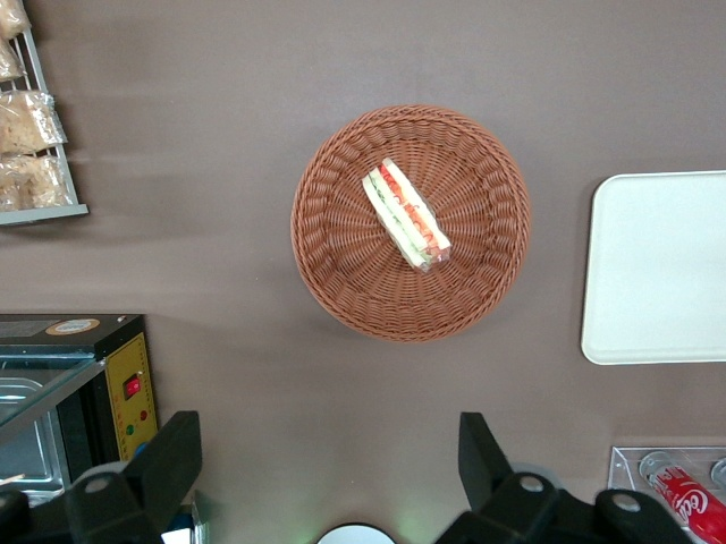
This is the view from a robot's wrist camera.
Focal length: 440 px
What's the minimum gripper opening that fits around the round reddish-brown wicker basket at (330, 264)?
~293 millimeters
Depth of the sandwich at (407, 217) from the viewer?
~495 millimeters
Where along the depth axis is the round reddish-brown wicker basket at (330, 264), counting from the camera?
~595 millimeters
